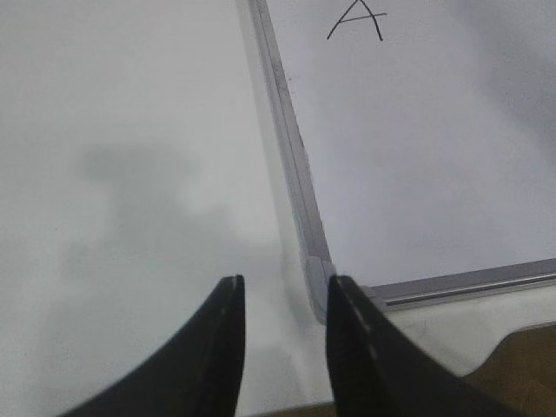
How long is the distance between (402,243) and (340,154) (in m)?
0.10

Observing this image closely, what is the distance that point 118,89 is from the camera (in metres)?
0.45

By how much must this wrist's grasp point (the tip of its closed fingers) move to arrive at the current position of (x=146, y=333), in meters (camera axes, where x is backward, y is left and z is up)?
(-0.199, 0.100, -0.068)

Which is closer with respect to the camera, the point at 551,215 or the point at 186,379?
the point at 186,379

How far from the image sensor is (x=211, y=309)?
0.313ft

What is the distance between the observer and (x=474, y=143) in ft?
1.37

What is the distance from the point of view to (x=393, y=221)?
36.9cm

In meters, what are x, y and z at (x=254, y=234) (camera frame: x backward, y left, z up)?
(-0.363, 0.020, -0.034)

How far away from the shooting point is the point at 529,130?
16.83 inches

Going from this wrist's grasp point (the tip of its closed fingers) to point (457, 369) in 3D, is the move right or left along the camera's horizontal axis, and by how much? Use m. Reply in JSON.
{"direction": "right", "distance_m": 0.127}

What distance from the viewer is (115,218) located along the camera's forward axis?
1.205 ft

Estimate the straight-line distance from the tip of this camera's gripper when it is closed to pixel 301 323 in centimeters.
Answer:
21.5

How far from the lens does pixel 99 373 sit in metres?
0.30

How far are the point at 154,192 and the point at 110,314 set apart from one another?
11.0cm

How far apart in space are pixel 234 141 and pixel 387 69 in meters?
0.19

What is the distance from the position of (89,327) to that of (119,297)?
2.9cm

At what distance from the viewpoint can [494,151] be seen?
41.3cm

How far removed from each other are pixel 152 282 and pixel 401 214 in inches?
8.53

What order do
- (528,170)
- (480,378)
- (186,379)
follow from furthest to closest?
(528,170) → (480,378) → (186,379)

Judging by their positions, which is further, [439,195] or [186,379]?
[439,195]

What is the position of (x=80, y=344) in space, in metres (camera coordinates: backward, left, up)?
(-0.313, 0.144, -0.109)

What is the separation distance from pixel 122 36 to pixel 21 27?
118mm

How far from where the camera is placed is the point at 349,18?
1.672 ft

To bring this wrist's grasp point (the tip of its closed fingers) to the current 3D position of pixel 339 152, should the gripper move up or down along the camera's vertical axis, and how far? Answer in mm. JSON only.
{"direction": "up", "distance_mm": 75}

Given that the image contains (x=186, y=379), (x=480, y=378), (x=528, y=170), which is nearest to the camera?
(x=186, y=379)

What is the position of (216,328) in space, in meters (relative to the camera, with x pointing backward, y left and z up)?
(-0.087, 0.012, -0.027)
